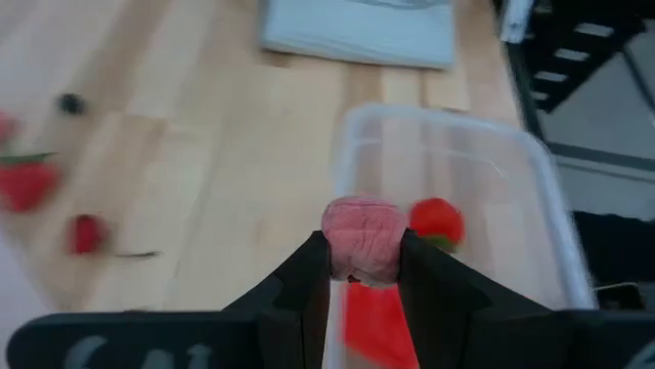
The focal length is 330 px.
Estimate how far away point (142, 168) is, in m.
0.242
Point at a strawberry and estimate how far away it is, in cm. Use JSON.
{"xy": [28, 175], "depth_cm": 20.4}
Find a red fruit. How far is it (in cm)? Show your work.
Pixel: (89, 232)
Edge pixels: (88, 215), (88, 252)
Apparent size = 252 − 215 = 37 px
Actual size ≈ 2.4 cm
Depth = focal length × actual size ÷ apparent size = 330 × 2.4 ÷ 37 = 21.4 cm
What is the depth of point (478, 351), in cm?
5.6
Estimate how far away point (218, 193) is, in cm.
24.1
